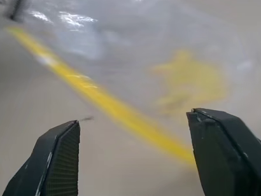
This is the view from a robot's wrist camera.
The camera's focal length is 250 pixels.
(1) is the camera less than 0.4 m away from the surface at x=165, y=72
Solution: Yes
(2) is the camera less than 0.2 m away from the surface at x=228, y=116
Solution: Yes
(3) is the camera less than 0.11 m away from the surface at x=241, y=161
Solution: Yes
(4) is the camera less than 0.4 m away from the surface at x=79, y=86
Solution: Yes
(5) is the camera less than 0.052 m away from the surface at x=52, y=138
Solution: No
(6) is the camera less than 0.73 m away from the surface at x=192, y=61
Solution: Yes
